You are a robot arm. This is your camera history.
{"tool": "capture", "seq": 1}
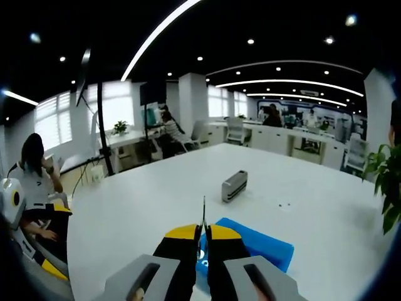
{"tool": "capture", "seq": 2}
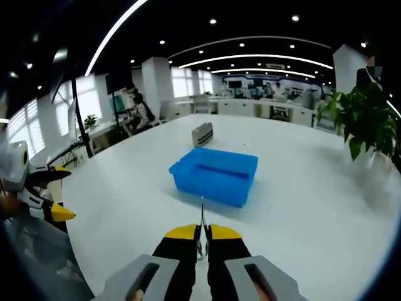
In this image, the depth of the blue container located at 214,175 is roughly 0.328 m.
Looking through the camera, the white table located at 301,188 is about 0.244 m away.
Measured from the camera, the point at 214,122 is 0.833 m away.
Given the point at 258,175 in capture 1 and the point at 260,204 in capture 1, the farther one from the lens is the point at 258,175 in capture 1.
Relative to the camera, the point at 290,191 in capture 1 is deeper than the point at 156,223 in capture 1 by 0.098 m.
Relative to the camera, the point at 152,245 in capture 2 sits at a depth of 0.174 m.
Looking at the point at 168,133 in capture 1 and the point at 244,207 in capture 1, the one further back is the point at 168,133 in capture 1.
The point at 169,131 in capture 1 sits 2.197 m from the camera.
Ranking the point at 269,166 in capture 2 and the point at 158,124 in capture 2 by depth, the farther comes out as the point at 158,124 in capture 2.
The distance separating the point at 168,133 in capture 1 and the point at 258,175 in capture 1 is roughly 1.939 m.
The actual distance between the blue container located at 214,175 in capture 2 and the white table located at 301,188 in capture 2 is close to 0.221 m.
